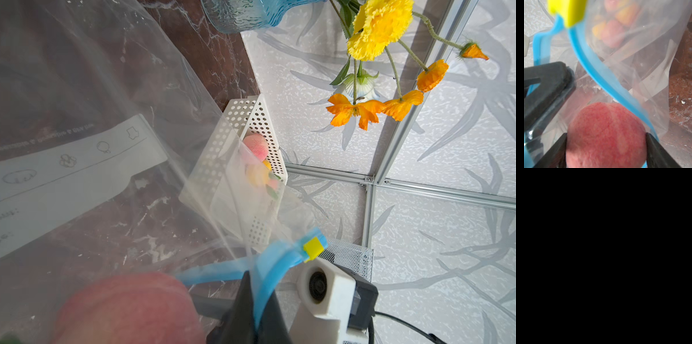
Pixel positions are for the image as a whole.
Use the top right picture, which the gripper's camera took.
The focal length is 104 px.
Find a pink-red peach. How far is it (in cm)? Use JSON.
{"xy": [605, 136], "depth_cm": 7.5}
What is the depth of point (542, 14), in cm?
46.2
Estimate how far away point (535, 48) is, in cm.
7.8
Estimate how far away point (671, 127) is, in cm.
21.2
